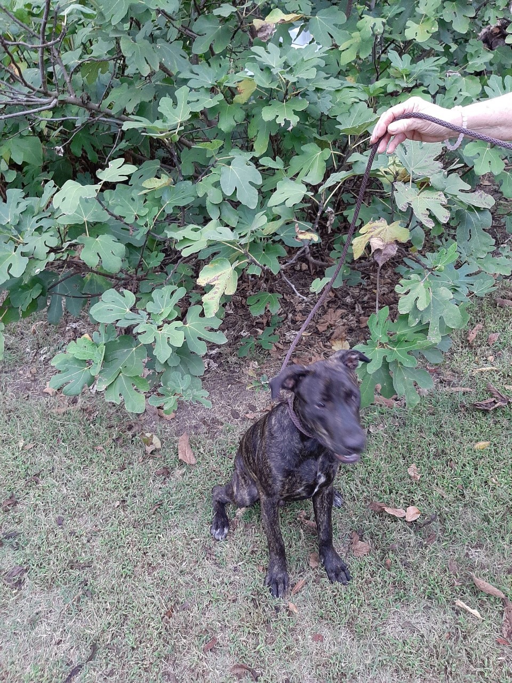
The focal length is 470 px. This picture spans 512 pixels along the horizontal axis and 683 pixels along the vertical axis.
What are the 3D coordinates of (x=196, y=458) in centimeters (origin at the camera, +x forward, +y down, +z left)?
(387, 97, 50)

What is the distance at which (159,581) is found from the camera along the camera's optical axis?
315cm

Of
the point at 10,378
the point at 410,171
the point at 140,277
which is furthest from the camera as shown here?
the point at 10,378

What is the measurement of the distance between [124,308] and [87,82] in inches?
68.9

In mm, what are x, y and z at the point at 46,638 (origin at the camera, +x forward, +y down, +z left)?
(2914, 1855, 1309)

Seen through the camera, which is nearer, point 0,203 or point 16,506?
point 0,203

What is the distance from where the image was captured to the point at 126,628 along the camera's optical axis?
2.92 m

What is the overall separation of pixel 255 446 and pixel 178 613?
3.89ft

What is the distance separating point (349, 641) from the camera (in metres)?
2.79

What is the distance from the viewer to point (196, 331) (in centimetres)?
285

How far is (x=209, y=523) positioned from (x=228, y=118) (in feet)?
9.24

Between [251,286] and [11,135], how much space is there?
2453 mm

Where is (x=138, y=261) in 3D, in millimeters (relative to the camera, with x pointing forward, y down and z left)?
(3541, -604, 887)

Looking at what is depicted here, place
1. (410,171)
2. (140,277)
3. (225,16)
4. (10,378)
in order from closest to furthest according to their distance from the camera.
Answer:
(410,171)
(225,16)
(140,277)
(10,378)

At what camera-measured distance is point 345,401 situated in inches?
88.7

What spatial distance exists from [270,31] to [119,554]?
3663 millimetres

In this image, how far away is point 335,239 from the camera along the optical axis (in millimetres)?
4531

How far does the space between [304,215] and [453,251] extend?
4.84 ft

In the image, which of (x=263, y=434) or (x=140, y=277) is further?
(x=140, y=277)

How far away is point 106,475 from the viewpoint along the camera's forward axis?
3.80m

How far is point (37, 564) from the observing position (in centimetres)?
328

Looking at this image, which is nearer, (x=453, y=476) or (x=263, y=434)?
(x=263, y=434)

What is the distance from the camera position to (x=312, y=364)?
2375 millimetres
